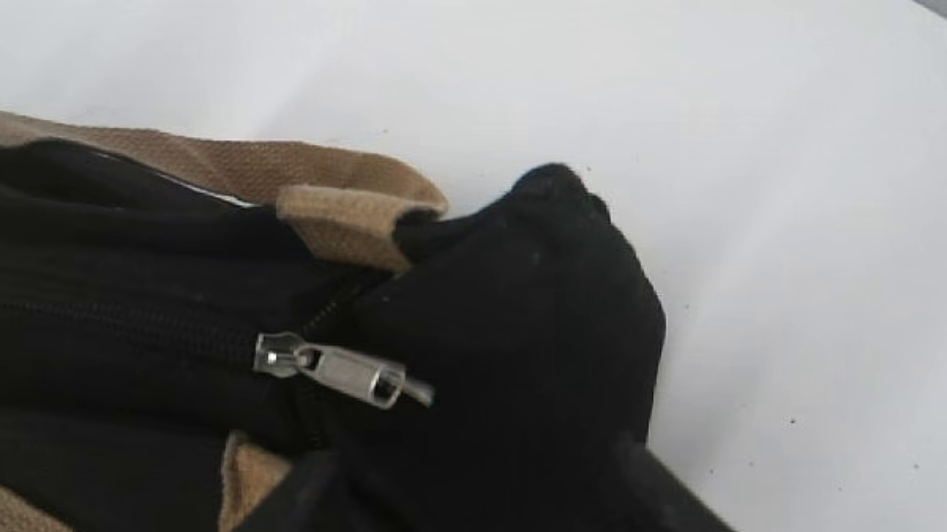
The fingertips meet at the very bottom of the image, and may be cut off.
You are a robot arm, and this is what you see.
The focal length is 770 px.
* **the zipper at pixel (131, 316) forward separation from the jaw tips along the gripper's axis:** 54 mm
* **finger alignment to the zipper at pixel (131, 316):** 71 mm to the left and 12 mm up
